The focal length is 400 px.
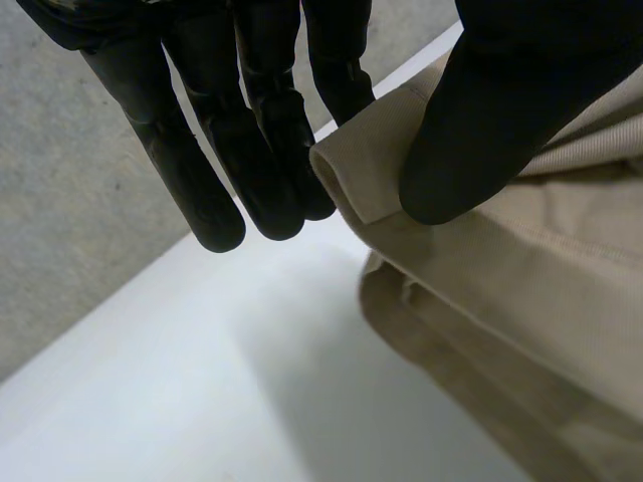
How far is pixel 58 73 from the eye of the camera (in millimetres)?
427

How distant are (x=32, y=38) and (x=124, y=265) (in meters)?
0.266

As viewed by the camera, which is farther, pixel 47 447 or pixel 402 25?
pixel 402 25

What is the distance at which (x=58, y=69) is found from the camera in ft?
1.398

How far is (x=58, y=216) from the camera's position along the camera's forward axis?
18.06 inches

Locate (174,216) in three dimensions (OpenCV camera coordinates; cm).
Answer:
(-19.5, -3.7, 51.9)

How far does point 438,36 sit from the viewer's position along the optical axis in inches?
25.17

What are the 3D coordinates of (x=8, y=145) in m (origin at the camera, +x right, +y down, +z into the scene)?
(-0.339, -0.107, 0.422)

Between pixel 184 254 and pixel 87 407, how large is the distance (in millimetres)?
211

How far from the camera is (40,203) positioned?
44.8 cm

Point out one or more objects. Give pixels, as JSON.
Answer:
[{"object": "tan shorts", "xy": [352, 180]}]

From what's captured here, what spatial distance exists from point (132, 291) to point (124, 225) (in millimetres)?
86

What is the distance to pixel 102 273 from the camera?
0.495 meters

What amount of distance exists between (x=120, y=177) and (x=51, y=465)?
319 millimetres

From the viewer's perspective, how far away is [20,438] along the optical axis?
1.087 ft

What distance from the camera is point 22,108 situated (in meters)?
0.420

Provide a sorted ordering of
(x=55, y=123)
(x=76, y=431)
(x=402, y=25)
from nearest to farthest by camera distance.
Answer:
1. (x=76, y=431)
2. (x=55, y=123)
3. (x=402, y=25)

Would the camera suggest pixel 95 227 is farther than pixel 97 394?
Yes
